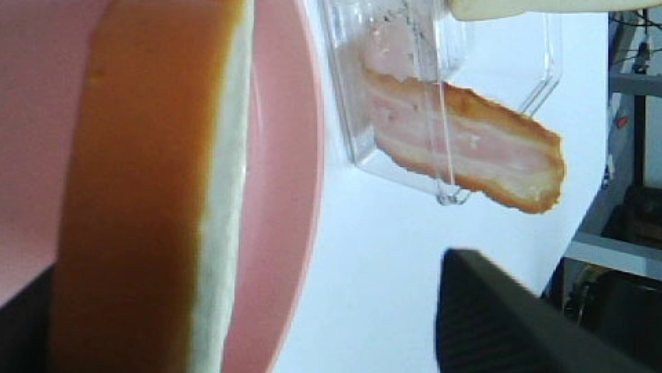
fingertips to the bread slice near (148,247) ... 0.05 metres.
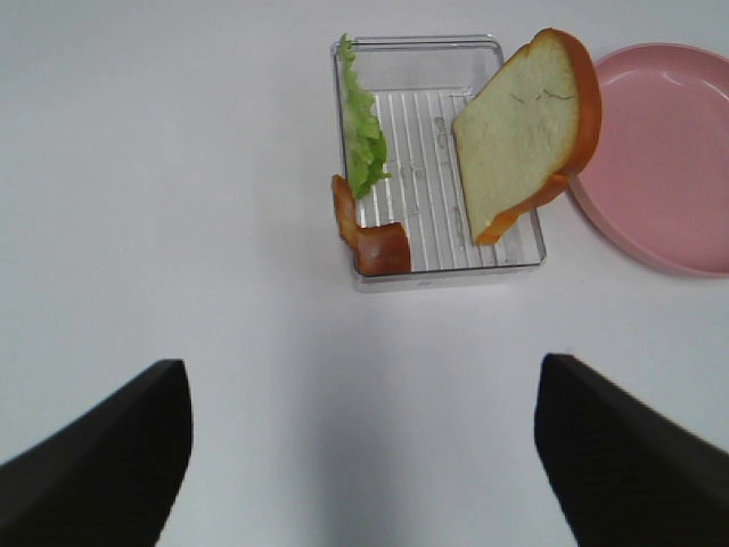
fingertips to the plate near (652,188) ... 0.42 metres.
